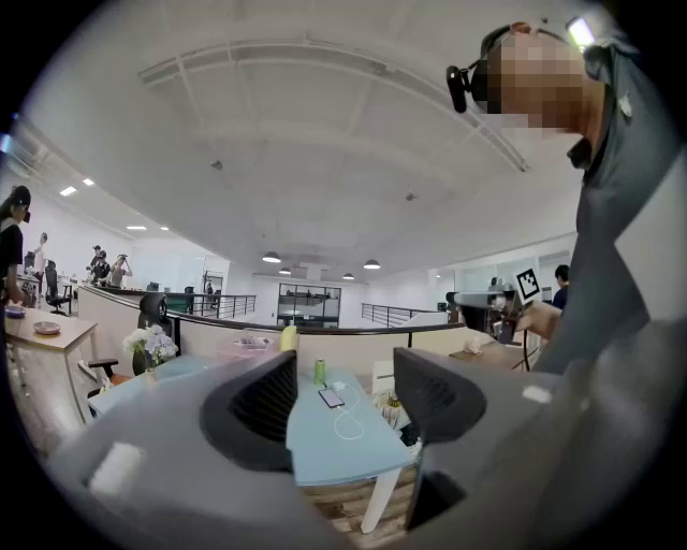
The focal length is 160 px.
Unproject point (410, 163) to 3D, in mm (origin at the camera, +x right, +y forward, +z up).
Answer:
(1090, 2289, 1793)

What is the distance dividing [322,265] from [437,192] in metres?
5.16

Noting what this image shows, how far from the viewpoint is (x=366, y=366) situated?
43.49 inches

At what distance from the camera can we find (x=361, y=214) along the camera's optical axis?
3745 millimetres

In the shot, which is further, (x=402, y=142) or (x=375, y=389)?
(x=402, y=142)

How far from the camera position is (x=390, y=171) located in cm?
249.9

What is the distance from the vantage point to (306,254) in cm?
597.0

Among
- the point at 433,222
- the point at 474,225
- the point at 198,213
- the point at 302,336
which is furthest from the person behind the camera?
the point at 433,222

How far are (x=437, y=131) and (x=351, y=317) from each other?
6962 mm

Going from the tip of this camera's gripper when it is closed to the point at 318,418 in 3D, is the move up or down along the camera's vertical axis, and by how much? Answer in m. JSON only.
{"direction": "down", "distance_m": 0.521}

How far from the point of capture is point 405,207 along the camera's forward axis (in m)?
3.40

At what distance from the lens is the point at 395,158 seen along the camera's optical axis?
223.3 cm

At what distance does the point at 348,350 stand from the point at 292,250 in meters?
5.25

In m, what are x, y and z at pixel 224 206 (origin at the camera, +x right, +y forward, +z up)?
(-2.714, 3.029, 1.471)

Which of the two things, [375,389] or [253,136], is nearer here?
[375,389]

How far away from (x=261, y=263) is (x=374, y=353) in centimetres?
637.1

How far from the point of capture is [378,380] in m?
0.90

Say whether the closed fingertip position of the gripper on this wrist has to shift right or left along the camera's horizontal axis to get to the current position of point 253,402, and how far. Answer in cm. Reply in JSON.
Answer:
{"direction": "left", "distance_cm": 4.7}

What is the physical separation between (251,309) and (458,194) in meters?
7.98

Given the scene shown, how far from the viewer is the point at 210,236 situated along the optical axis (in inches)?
118.39

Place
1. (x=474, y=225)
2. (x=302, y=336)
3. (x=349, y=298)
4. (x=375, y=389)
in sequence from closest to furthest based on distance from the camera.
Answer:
(x=375, y=389)
(x=302, y=336)
(x=474, y=225)
(x=349, y=298)

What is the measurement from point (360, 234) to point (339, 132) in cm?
295.2

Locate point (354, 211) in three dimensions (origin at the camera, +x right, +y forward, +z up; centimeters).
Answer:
(23.2, 364.5, 141.9)

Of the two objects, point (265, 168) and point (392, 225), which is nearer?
point (265, 168)

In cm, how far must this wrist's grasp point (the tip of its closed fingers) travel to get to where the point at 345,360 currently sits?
114.4

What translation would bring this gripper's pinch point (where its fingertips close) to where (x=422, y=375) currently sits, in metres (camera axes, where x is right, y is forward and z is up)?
(0.030, -0.043, 0.002)

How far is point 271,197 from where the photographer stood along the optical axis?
3.20m
